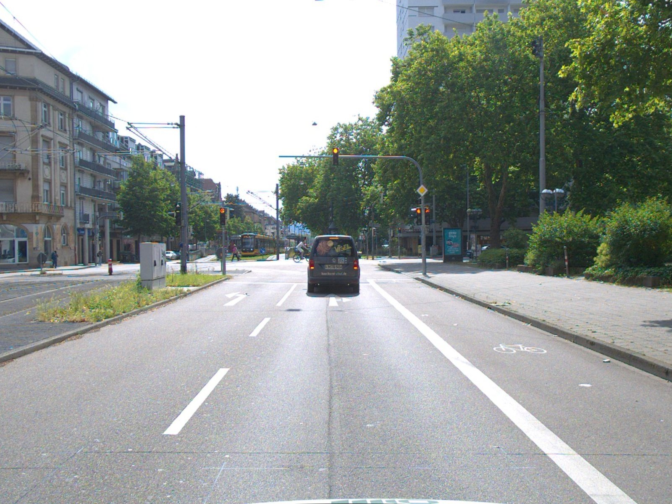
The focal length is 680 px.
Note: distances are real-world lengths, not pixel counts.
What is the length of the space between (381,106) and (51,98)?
32.0 m

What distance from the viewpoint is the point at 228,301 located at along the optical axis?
62.3 feet

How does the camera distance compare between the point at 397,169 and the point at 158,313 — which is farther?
the point at 397,169

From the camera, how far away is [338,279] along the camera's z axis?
21.9 metres

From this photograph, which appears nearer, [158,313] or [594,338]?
[594,338]

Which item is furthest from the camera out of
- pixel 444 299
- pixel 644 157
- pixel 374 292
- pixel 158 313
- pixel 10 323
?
pixel 644 157

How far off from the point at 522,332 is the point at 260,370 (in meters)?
5.76

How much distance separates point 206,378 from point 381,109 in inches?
1876

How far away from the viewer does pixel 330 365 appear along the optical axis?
8902 mm

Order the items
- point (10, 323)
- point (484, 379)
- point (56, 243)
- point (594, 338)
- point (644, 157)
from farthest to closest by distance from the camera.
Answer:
point (56, 243) > point (644, 157) > point (10, 323) > point (594, 338) > point (484, 379)

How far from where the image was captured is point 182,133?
1314 inches

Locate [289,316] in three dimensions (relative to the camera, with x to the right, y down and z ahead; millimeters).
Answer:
(-1021, 1349, 14832)

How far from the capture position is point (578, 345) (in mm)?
10710

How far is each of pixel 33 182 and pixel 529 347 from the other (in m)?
59.6

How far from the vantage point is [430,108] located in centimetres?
4560

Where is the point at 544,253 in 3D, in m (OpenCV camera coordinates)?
(8.70, 0.05, 28.05)

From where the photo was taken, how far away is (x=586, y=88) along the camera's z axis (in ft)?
53.8

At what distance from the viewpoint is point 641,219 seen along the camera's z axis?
2030 cm

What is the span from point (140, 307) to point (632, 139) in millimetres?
50377

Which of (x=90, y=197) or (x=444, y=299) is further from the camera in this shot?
(x=90, y=197)

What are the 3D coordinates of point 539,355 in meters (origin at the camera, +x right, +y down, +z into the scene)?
(2.91, 1.41, 9.64)

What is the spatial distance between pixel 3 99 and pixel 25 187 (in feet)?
24.8

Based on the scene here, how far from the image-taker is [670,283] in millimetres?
18753
